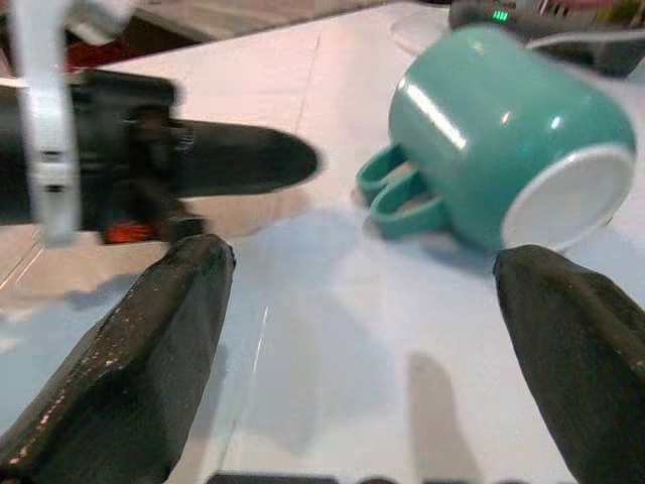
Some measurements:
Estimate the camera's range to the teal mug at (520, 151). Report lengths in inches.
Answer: The depth is 5.7 in.
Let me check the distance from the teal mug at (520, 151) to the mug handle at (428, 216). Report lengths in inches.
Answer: 2.0 in
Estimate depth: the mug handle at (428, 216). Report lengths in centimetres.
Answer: Close to 18.6 cm.
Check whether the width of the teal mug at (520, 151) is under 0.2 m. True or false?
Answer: True.
